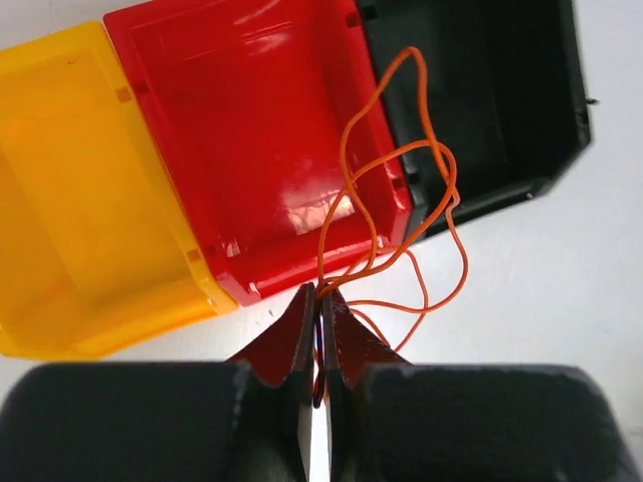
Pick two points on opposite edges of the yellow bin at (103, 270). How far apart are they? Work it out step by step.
Real size ~ 17.5 cm
Opposite edges: (20, 46), (124, 346)
Size in the image = sqrt((124 - 20)**2 + (346 - 46)**2) = 318 px
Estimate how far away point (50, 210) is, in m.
0.266
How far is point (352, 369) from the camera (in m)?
0.073
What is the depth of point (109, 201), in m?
0.272
